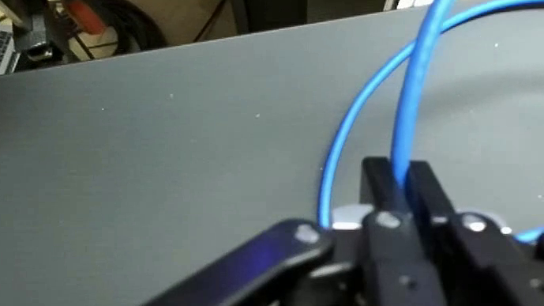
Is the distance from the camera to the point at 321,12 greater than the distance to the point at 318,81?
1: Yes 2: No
1
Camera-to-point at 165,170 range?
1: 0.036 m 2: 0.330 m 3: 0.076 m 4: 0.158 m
2
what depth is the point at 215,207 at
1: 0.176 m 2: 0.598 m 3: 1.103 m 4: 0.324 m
4
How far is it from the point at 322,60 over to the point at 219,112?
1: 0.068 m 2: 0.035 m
1
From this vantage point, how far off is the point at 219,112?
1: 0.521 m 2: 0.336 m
2
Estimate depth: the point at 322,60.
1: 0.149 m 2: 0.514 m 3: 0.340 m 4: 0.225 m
3
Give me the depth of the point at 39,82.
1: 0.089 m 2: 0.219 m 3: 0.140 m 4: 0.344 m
4
